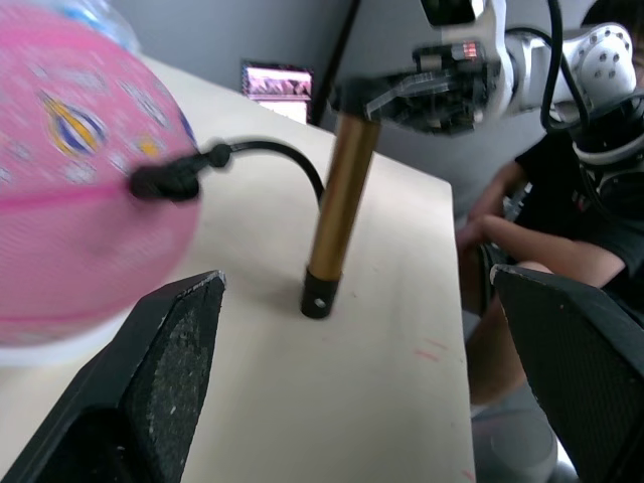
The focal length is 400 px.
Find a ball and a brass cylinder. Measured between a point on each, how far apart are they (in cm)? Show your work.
Ball: pixel (88, 115), depth ≈ 16.4 cm
Brass cylinder: pixel (356, 133), depth ≈ 24.0 cm
Gap in the image plane ≈ 11.9 cm
Depth gap = 24.0 - 16.4 = 7.6 cm
Straight-line distance = √(gap in the image plane² + depth gap²) = √(11.9² + 7.6²) = 14.1 cm
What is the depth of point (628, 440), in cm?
6.1
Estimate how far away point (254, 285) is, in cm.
33.1
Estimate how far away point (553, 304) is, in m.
0.077
